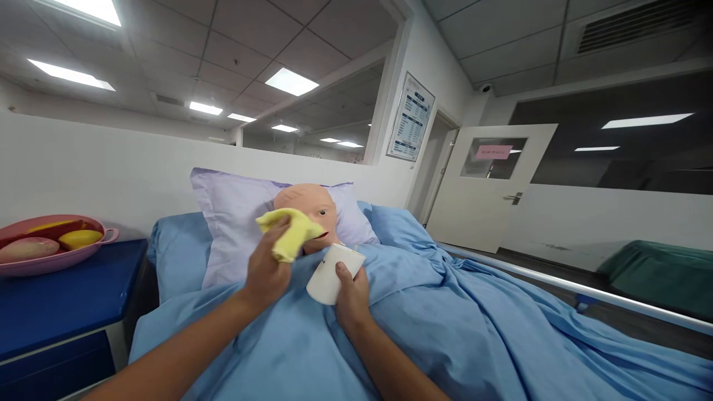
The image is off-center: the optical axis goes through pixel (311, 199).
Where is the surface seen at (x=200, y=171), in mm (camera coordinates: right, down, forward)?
(-289, -98, 449)

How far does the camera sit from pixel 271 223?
30.4cm

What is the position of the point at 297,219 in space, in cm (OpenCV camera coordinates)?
(-2.2, 3.8, 25.7)

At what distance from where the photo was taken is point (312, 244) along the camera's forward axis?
0.408 m

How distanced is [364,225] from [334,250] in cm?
34.2

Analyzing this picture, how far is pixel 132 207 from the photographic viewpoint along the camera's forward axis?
2.083ft

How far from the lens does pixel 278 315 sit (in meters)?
0.285

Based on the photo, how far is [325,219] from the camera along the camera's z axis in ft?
1.310

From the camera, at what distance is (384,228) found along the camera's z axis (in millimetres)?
700

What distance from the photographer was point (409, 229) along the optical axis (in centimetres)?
66.8

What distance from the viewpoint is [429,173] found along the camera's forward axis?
2.580 meters

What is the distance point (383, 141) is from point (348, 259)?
4.606 feet

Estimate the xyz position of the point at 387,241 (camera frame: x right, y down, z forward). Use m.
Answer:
(0.283, 0.210, 0.653)

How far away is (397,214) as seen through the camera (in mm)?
734

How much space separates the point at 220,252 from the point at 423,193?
3.134 m

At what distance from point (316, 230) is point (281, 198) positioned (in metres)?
0.180
